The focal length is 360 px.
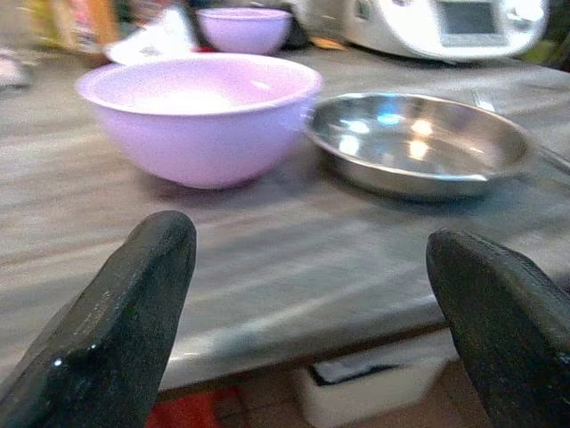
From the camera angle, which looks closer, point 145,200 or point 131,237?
point 131,237

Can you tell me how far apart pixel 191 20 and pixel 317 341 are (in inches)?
21.42

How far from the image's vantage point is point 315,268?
0.590 ft

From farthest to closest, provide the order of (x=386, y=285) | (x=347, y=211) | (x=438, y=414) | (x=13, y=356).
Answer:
(x=438, y=414) → (x=347, y=211) → (x=386, y=285) → (x=13, y=356)

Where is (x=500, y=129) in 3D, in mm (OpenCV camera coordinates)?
(157, -63, 267)

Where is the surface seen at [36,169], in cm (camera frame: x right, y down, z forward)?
(-17.9, -3.2, 25.2)

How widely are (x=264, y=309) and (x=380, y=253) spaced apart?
7.0cm

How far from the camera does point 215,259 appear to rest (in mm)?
182

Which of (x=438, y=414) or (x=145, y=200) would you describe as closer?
(x=145, y=200)

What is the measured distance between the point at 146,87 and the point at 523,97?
42.3 cm

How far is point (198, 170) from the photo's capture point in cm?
20.1

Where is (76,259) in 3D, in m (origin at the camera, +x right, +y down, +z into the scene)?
(-0.107, 0.023, 0.179)

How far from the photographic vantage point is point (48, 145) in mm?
283

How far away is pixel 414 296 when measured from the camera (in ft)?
0.554

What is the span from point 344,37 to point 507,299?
0.694m

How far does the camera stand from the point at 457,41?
542mm

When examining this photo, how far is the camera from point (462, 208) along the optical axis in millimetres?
227

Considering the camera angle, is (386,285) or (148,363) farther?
(386,285)

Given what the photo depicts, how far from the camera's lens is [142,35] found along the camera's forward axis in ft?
1.689

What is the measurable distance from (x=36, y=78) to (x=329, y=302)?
46.3cm

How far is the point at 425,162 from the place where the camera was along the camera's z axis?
0.877ft

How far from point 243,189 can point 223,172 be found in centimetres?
2.9

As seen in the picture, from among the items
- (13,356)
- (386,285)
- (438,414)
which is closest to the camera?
(13,356)
